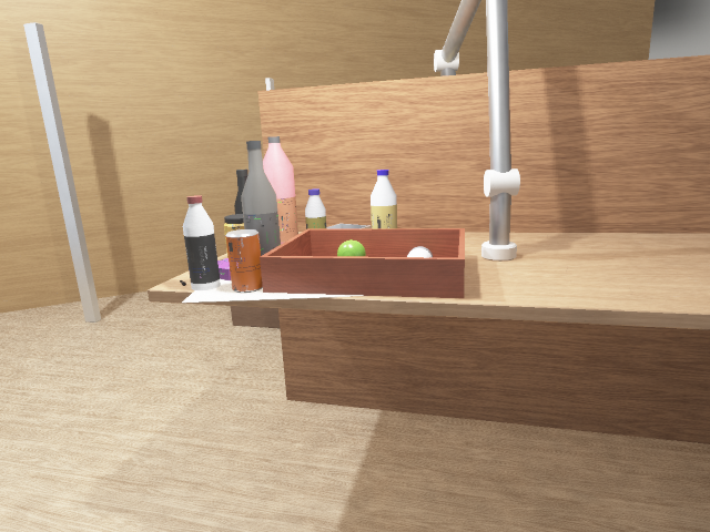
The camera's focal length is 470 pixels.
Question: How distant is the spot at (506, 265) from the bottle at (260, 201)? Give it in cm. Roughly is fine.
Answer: ~57 cm

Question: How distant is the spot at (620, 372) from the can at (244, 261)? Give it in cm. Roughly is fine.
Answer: ~122 cm

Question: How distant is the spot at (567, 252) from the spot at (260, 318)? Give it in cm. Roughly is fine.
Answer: ~174 cm

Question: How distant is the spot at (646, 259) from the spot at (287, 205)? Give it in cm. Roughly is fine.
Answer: ~87 cm

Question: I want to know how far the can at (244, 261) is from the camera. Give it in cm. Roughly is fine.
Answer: ~94 cm

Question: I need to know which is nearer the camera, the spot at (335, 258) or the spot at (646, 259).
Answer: The spot at (335, 258)

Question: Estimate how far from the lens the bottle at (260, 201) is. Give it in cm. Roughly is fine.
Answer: ~99 cm

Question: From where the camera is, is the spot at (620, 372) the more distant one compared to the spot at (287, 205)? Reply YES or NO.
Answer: YES

